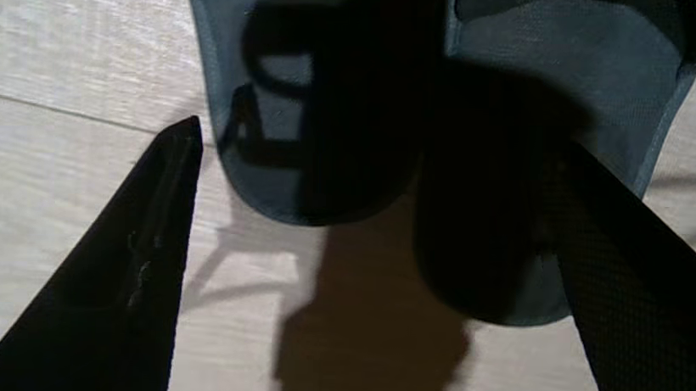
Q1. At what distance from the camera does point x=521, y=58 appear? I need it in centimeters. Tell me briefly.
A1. Maybe 17.1 centimetres.

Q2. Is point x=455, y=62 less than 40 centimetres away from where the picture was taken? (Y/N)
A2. Y

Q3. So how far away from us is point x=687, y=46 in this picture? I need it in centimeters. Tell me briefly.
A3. About 16.7 centimetres.

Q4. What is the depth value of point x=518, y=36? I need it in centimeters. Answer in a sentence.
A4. The camera is 16.8 centimetres from point x=518, y=36.

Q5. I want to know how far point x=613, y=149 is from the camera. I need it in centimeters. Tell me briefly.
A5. 18.4 centimetres.

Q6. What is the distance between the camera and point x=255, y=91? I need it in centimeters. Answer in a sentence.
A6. It's 19.0 centimetres away.

